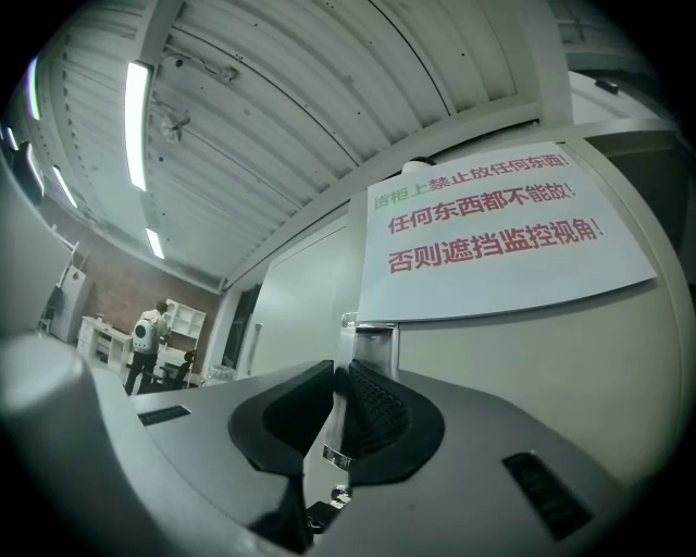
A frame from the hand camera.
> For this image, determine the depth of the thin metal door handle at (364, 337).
It's roughly 11 centimeters from the lens.
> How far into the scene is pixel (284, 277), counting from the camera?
Depth: 31 centimeters.
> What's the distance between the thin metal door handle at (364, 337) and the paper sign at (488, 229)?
About 13 centimeters apart.
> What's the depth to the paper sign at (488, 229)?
Approximately 11 centimeters.
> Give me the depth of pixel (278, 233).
About 184 centimeters.
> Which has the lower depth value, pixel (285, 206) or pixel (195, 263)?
The nearer one is pixel (285, 206).
